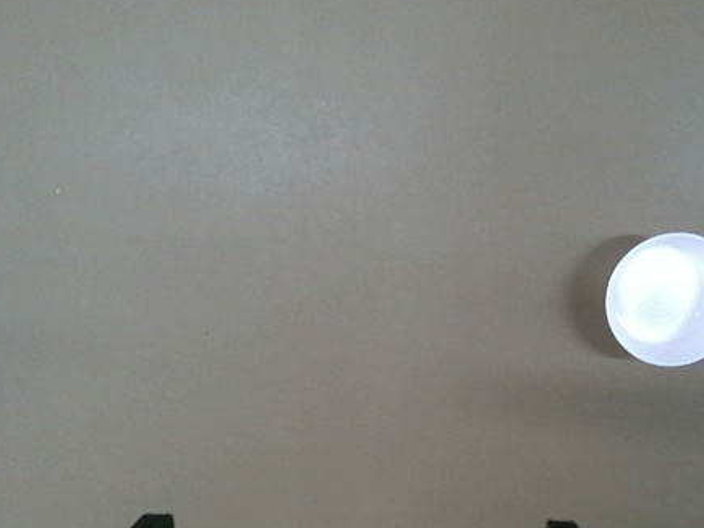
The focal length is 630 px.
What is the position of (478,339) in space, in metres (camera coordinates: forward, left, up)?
(0.610, -0.125, -0.075)

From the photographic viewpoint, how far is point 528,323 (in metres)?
0.60

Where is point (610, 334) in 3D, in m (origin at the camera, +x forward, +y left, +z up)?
(0.588, -0.252, -0.068)

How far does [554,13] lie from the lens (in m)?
0.58

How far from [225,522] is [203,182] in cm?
36.0

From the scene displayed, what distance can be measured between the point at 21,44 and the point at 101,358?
0.32m

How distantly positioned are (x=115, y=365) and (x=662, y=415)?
1.849ft

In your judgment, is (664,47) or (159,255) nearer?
(664,47)

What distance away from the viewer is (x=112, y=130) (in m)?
0.66

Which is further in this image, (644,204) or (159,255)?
(159,255)

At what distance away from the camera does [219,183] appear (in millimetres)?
641

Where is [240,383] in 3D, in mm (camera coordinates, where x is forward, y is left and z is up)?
(653, 115, -124)

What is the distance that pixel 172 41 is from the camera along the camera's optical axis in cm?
63.9

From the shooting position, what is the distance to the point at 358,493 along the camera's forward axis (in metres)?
0.64

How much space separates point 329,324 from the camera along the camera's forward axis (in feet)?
2.08

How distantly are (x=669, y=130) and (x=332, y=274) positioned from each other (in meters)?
0.34

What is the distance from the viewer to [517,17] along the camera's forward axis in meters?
0.58

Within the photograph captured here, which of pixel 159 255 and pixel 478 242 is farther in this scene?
pixel 159 255

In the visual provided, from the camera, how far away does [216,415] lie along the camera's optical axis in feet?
2.16

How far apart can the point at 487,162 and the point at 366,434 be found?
0.974 feet

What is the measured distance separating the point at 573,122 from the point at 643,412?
0.29 meters
